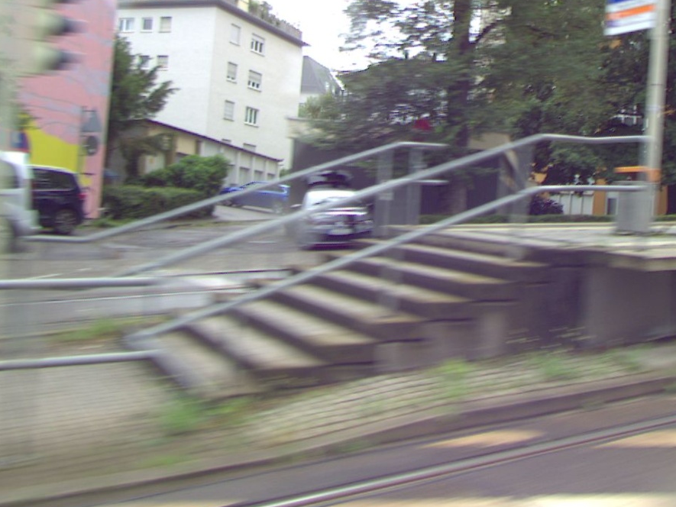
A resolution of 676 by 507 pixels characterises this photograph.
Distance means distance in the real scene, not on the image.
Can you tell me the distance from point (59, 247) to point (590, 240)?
1025cm

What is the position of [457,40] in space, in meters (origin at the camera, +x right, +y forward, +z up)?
(2.85, 17.40, 4.85)

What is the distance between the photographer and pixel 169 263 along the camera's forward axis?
39.9ft

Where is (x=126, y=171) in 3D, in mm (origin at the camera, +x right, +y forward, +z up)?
(-8499, 31253, 3228)

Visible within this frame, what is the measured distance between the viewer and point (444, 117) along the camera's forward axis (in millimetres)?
16677

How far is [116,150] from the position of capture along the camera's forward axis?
31.7m

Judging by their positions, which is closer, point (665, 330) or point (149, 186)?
point (665, 330)

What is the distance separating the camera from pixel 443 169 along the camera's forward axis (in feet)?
56.8

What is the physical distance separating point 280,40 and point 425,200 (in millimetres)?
41763

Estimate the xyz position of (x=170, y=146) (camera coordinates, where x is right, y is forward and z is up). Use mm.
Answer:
(-7488, 34532, 4679)

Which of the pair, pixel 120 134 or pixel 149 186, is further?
pixel 120 134

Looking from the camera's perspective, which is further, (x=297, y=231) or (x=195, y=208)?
(x=195, y=208)

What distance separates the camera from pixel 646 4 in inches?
331

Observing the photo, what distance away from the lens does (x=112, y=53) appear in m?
27.5

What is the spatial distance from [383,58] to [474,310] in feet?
35.1

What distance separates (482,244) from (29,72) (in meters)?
18.6

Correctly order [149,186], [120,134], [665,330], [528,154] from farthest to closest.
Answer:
[528,154]
[120,134]
[149,186]
[665,330]

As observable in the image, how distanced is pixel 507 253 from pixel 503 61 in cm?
1138

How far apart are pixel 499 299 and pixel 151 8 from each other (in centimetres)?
5226

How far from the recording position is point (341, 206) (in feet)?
56.0

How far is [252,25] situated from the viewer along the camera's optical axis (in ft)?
183

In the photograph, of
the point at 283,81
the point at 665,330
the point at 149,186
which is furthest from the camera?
the point at 283,81

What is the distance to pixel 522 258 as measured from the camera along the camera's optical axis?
5.90 meters
